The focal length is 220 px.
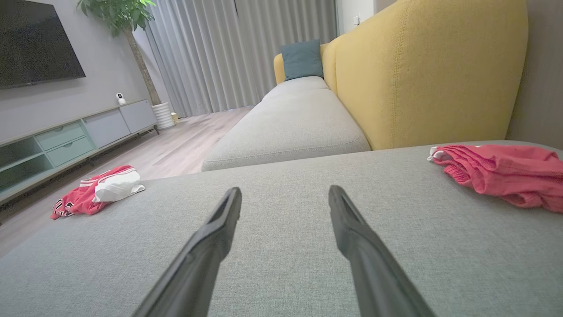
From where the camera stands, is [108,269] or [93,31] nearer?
[108,269]

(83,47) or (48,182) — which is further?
(83,47)

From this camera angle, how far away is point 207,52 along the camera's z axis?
345.4cm

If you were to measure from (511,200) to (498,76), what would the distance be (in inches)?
15.52

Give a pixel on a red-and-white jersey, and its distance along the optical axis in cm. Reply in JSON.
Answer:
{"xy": [88, 196], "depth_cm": 48.0}

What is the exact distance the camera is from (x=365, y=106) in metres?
0.705

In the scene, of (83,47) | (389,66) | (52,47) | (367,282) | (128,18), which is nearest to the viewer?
(367,282)

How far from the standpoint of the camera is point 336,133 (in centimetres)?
68.5

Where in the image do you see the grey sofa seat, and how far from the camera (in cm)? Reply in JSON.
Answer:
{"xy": [286, 264], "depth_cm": 23.4}

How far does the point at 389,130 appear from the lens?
1.880 ft

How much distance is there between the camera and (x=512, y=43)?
0.427m

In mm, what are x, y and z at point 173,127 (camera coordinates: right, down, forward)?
(-1694, -757, 3347)

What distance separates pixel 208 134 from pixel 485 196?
257.4cm

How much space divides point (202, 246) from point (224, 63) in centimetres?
402.1

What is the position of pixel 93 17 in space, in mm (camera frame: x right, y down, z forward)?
(-2323, -1961, 2520)

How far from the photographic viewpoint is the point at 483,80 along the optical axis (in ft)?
1.522

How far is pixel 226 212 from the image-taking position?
93 mm

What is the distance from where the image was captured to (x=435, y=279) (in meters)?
0.192

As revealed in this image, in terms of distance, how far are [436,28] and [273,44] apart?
133.82 inches
